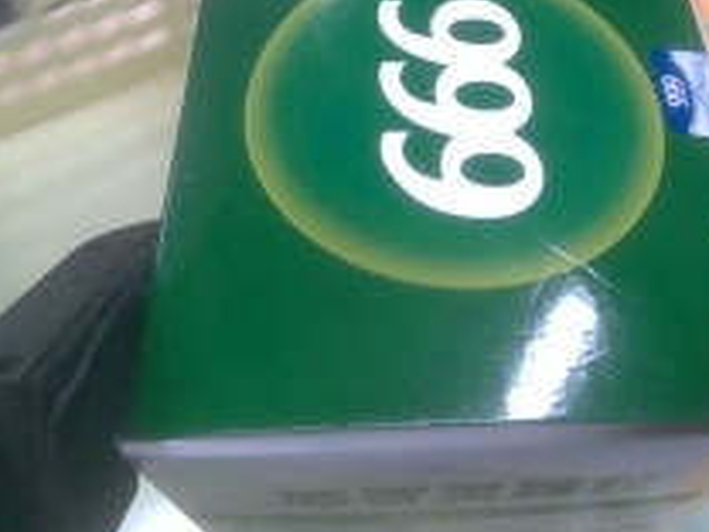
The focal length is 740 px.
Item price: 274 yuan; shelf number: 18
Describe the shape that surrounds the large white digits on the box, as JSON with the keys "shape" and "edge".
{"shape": "circle", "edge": "yellow-green glow"}

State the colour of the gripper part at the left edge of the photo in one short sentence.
The gripper part is black.

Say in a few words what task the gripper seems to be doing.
Reaching for or handling a box

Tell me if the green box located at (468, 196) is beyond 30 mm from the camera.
yes

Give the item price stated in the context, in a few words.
274 yuan

